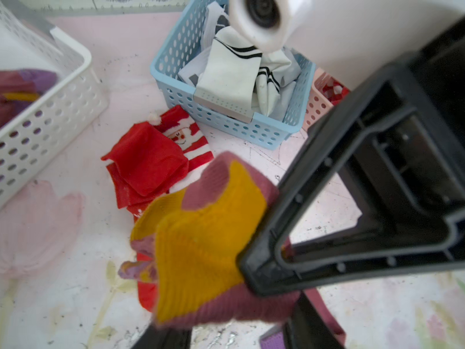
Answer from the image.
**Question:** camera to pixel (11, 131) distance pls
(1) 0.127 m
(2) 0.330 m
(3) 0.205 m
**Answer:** 3

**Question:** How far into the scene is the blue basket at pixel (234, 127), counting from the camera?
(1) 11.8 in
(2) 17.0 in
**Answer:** 1

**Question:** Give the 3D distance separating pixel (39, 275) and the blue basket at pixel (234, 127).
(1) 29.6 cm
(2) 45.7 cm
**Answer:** 1

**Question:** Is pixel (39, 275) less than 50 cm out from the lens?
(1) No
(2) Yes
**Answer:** 2

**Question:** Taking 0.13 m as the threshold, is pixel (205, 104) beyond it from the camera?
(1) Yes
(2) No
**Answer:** 1

